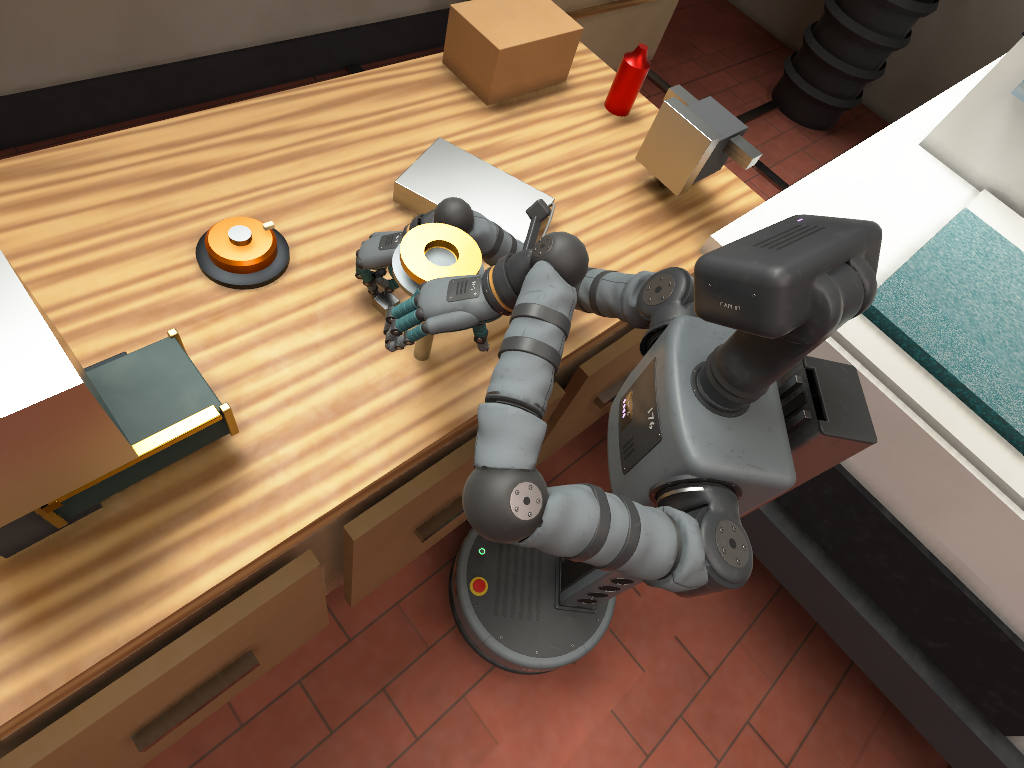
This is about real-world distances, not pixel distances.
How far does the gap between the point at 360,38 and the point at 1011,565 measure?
9.917ft

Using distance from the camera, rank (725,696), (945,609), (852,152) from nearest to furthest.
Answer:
1. (945,609)
2. (852,152)
3. (725,696)

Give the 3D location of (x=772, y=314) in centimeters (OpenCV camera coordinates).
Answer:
(23.1, -6.2, 51.6)

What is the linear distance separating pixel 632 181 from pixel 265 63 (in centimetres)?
194.9

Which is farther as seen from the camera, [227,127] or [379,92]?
[379,92]

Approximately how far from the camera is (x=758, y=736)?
169.2cm

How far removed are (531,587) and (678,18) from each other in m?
3.94

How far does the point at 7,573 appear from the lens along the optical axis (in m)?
0.71

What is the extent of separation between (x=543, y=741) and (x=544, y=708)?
0.253 ft

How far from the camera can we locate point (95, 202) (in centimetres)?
100.6

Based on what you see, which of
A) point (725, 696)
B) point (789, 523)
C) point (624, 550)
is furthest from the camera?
point (725, 696)

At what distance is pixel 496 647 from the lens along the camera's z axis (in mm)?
1439

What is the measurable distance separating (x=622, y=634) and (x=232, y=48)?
8.709ft

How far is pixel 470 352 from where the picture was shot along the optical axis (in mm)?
1035

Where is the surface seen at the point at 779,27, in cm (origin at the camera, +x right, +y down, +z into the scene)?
(186.1, -248.0, 405.2)

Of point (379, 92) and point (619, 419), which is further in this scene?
point (379, 92)

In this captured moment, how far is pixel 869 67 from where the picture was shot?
10.623 ft

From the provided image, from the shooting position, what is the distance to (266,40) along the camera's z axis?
2.44m

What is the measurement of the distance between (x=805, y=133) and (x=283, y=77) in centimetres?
294.3

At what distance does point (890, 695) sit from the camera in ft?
4.80

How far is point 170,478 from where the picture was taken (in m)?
0.81

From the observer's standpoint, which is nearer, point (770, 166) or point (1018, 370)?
point (1018, 370)

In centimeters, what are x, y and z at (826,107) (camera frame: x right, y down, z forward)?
(184.3, -162.0, 341.4)
